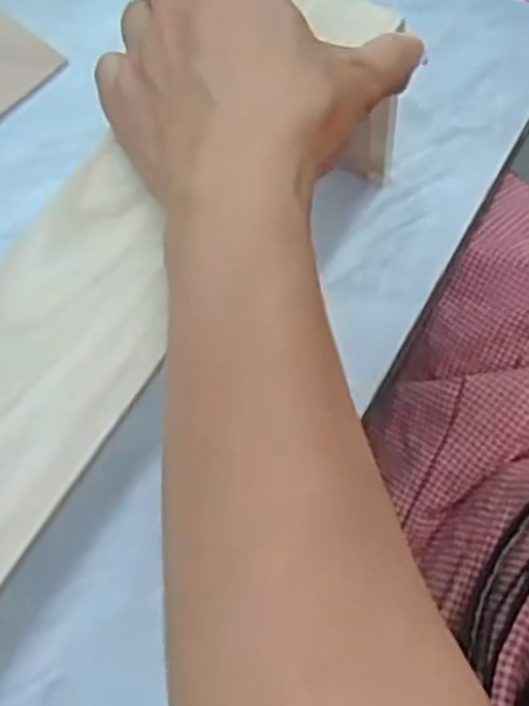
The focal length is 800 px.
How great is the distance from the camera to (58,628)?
1.248 feet

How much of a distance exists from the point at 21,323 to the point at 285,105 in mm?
119

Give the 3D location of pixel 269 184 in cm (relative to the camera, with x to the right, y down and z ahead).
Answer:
(0.2, -5.0, 23.2)

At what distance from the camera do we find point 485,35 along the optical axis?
461mm

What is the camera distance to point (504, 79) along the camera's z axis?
0.453 metres

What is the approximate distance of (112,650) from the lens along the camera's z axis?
1.237ft

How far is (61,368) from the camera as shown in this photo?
28.0 centimetres

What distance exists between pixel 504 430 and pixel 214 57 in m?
0.299

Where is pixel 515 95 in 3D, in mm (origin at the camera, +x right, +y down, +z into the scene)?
(149, -152, 449)

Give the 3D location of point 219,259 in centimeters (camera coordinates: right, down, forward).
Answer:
(-1.2, -2.7, 22.4)

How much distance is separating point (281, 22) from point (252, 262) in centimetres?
9.7

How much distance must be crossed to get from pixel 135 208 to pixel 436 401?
0.272 meters

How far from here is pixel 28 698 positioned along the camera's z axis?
1.233 ft

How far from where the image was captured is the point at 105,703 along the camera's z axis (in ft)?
1.223

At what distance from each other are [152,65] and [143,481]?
190 mm

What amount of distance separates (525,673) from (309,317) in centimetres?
19.8

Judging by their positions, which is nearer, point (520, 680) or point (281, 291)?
point (281, 291)

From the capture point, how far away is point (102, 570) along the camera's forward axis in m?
0.382

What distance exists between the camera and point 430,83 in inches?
17.82
